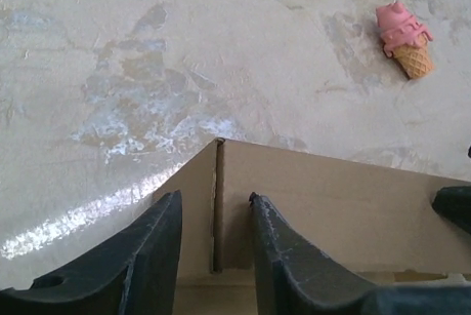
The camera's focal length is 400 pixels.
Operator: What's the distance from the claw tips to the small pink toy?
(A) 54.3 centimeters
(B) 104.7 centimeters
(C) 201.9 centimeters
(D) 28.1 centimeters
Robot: (D)
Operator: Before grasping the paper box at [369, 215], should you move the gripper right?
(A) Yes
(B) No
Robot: (A)
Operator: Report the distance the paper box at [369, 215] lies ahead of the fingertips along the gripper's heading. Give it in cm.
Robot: 0.9 centimeters.
